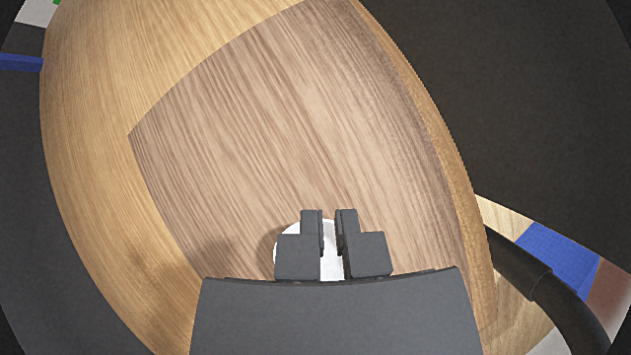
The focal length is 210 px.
(1) The spot at pixel (146, 266) — depth in m?
Solution: 0.285 metres
(2) Under 0.4 metres from the camera, the spot at pixel (448, 223)?
Solution: yes
(3) Need the closer of the spot at pixel (160, 41) and the spot at pixel (487, 222) to the camera.
Solution: the spot at pixel (160, 41)
(4) Distance of the spot at pixel (525, 223) from the lens in m?
Solution: 0.972 metres
(5) Is the spot at pixel (259, 216) further back in the scene than the spot at pixel (446, 16)?
Solution: no
(6) Give me the direct distance from the spot at pixel (487, 222) to the spot at pixel (446, 16). [m]
Solution: 1.200 metres
(7) In three-dimensional space, how far apart are the spot at pixel (259, 216) and the spot at pixel (525, 223) in m?
Solution: 1.773 metres
